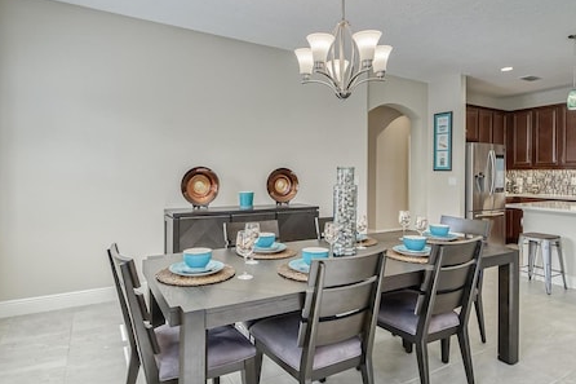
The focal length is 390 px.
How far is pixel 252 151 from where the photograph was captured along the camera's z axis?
4613 millimetres

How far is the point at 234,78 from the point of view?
4462 millimetres

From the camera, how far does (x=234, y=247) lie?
2876mm

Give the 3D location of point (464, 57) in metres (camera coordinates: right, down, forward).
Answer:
(2.28, -1.74, 4.93)

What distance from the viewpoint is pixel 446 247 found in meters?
2.05

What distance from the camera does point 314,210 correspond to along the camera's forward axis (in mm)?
4490

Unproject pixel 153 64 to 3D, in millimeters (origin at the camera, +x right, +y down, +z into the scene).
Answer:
(-1381, -1315, 3984)

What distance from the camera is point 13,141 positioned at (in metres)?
3.43

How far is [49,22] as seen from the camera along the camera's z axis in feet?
11.5

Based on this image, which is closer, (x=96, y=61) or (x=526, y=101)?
(x=96, y=61)

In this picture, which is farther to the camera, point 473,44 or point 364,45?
point 473,44

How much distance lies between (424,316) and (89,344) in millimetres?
2410

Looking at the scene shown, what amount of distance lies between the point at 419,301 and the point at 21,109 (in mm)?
3563

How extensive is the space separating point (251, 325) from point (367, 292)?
0.78 metres

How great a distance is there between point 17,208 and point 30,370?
1.52 metres

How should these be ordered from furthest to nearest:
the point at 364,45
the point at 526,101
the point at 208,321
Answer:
the point at 526,101 > the point at 364,45 > the point at 208,321

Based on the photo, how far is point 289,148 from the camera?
4892mm

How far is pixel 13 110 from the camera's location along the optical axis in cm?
341

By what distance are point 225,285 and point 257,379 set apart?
665mm

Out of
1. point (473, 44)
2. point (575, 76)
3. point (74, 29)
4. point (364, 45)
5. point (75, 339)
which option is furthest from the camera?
point (575, 76)

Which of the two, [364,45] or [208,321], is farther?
[364,45]

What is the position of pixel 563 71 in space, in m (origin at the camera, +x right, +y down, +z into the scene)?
(4.03, -1.76, 5.54)

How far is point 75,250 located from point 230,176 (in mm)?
1689
